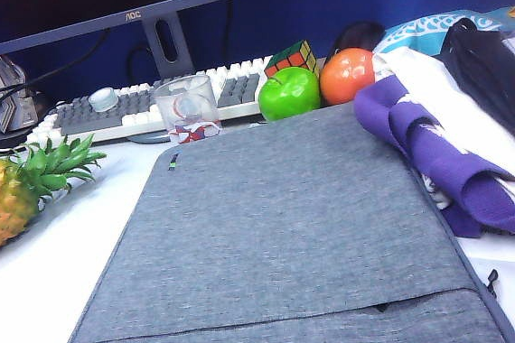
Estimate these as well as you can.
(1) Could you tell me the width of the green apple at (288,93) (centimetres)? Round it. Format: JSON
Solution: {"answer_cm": 8}
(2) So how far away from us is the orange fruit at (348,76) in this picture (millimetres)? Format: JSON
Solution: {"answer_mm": 494}
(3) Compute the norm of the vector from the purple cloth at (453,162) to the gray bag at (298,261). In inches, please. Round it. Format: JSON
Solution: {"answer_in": 5}
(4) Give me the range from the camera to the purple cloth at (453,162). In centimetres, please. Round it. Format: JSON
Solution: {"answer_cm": 30}
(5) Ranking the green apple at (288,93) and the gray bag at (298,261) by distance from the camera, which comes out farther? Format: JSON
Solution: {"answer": "green apple"}
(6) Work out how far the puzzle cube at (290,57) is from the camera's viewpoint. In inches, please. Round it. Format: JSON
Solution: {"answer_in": 23}
